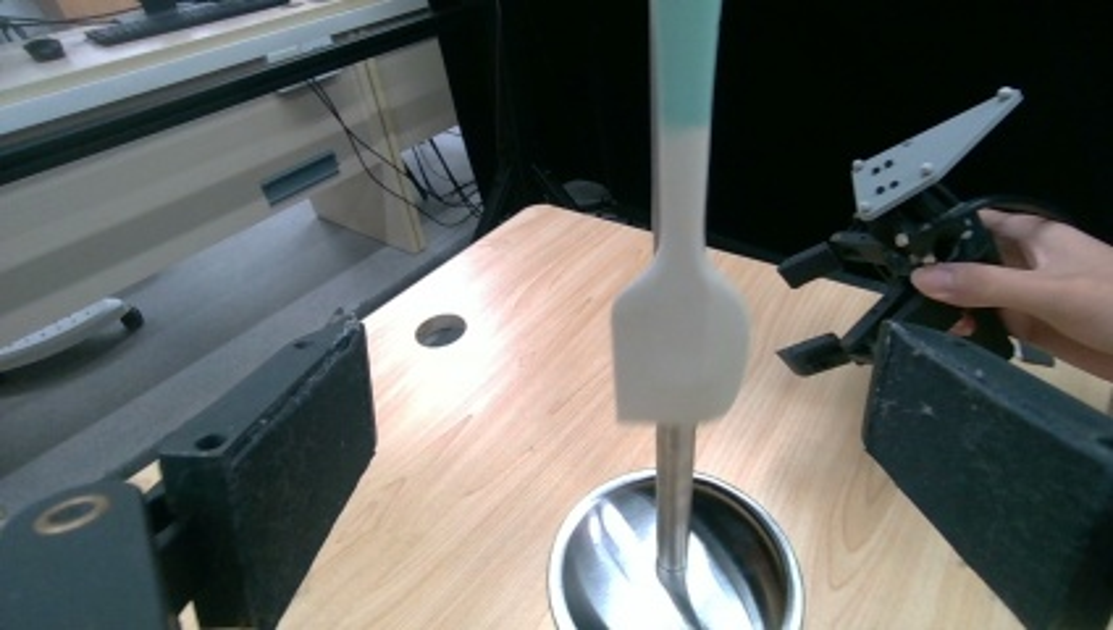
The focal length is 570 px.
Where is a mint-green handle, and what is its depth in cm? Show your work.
Location: (686, 61)
Endpoints: (654, 63), (715, 63)
Span in the image = 715 − 654 = 61 px
Real span ≈ 1.2 cm
Distance = focal length × real span ÷ span in the image = 570 × 1.2 ÷ 61 = 11.2 cm
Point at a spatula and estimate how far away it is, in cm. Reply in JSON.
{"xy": [678, 316], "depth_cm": 15.9}
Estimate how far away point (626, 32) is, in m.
1.44
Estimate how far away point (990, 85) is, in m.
1.06
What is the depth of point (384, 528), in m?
0.38
